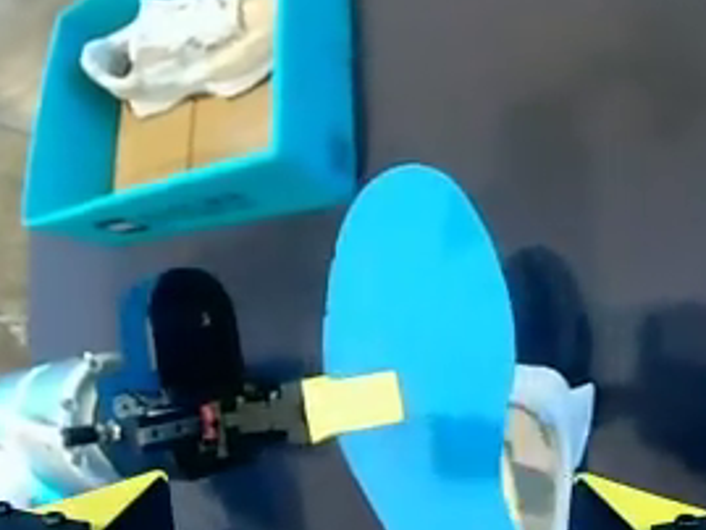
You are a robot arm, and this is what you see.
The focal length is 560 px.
Looking through the camera, the surface at 98,72 is about 58.7 centimetres away.
Looking through the camera, the surface at 350,150 is about 53.0 centimetres away.
Looking through the camera, the surface at 227,387 is about 29.1 centimetres away.
Depth comparison of the surface at 35,261 and the surface at 111,329: the farther is the surface at 35,261.
Straight-line distance, the surface at 227,387 to the surface at 350,150: 30.4 centimetres.
From the viewpoint of this photo, the surface at 497,292 is 22.1 centimetres away.
From the look of it, the surface at 59,182 is 61.1 centimetres from the camera.
